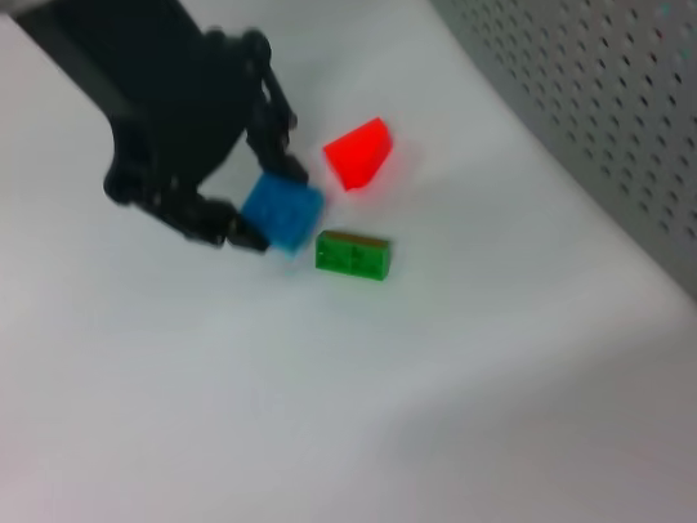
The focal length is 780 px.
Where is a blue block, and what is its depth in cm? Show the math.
Location: (285, 213)
Edges: (250, 193), (315, 228)
Span in the image = √((315 − 250)² + (228 − 193)²) = 74 px
Real span ≈ 3.3 cm
Depth = focal length × real span ÷ span in the image = 780 × 3.3 ÷ 74 = 34.8 cm
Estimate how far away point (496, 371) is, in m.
0.310
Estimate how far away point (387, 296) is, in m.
0.338
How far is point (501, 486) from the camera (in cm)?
28.8
